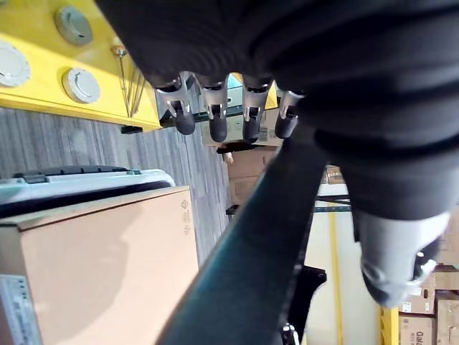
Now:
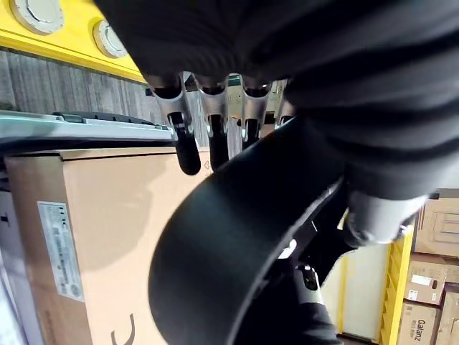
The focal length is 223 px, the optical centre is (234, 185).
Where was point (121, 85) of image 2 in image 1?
[95, 127]
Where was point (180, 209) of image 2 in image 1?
moved
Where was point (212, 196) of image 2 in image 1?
moved
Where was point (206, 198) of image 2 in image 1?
moved
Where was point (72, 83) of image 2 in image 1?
[42, 128]
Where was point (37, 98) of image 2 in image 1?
[5, 147]
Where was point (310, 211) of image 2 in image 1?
moved
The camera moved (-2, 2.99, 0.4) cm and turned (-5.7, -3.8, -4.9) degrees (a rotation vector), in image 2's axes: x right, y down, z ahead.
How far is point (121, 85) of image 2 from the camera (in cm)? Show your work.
Match in image 1: (95, 127)
Lens distortion: small
Corrected for the turn = (95, 127) rotated by (5.7, 3.8, 4.9) degrees = (117, 94)
Parallax in y = 94 − 85 = 9 px, too small to triangulate
Estimated depth ≈ 92.2 cm
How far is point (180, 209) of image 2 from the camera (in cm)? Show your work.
Match in image 1: it moved, so can't triangulate
Estimated depth ≈ 12.5 cm
